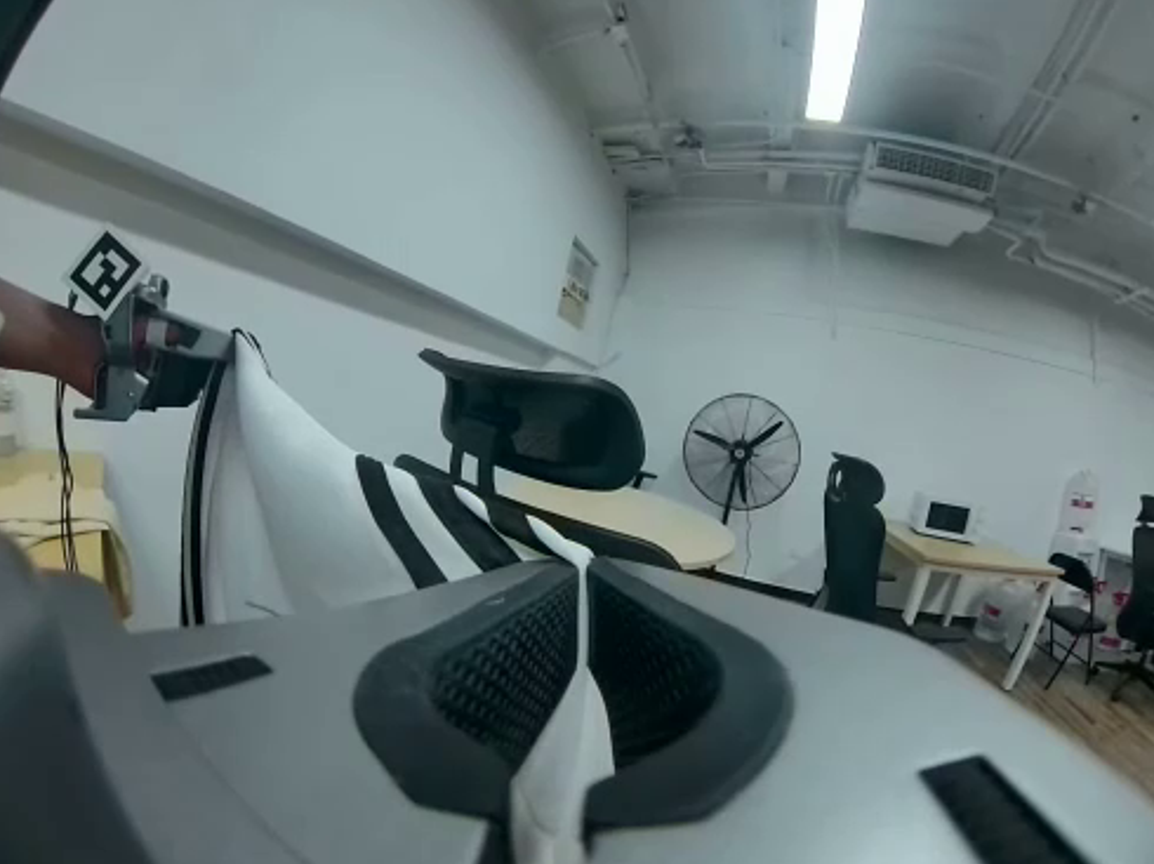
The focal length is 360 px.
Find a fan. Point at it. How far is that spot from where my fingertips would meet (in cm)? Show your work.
Where the fingertips would meet: pixel (571, 554), depth ≈ 10.7 cm
Fan: pixel (740, 450), depth ≈ 227.4 cm
Forward = object depth − fingertip depth = 227.4 − 10.7 = 216.7 cm
Right of the fingertips ≈ 99.0 cm
Down from the fingertips ≈ 37.8 cm
Total distance = √(forward² + right² + down²) = √(216.7² + 99.0² + 37.8²) = 241.2 cm
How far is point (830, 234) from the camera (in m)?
2.50
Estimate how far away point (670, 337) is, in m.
2.90
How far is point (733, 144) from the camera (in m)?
2.29
